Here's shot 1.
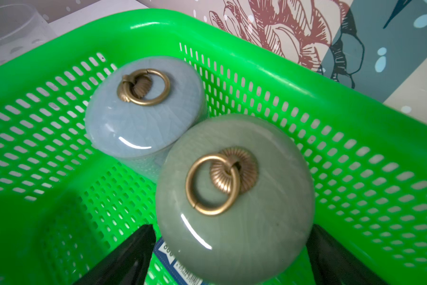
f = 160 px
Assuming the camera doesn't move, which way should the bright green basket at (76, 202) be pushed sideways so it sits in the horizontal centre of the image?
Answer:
Right
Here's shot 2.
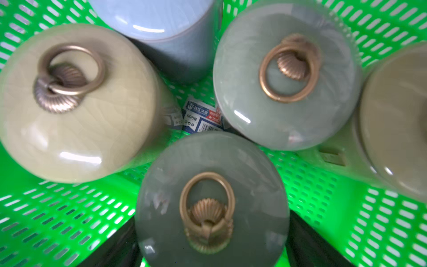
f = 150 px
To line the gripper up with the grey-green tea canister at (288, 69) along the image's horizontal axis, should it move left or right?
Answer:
Right
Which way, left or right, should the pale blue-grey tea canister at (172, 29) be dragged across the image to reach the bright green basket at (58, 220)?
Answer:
Left
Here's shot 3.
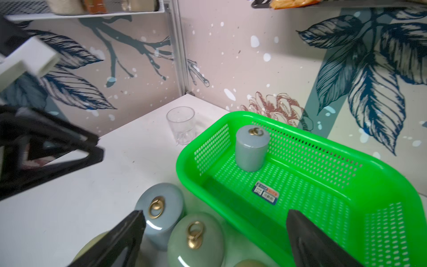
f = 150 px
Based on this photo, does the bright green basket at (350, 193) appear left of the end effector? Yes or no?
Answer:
No
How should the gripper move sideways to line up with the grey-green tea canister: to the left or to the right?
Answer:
Left
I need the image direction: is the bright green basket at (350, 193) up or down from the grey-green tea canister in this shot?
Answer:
Up
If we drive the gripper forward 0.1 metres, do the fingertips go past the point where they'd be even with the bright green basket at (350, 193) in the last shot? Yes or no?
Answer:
No
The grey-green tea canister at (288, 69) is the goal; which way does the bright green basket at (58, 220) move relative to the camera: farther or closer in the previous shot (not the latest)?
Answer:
Closer
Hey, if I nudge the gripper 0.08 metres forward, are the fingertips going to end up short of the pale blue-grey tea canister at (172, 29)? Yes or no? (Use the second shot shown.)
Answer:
No
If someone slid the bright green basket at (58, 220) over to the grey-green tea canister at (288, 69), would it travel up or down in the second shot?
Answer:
Up
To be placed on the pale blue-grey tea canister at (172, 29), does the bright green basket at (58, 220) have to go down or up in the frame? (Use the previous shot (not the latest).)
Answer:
Up
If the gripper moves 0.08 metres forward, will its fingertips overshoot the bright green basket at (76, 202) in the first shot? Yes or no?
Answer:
Yes
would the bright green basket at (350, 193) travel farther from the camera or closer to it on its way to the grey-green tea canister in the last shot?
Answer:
Closer
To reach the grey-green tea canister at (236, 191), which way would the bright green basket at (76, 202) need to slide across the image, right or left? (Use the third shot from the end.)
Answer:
Right
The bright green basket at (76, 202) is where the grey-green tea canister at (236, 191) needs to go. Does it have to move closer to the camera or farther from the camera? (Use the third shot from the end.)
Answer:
Farther
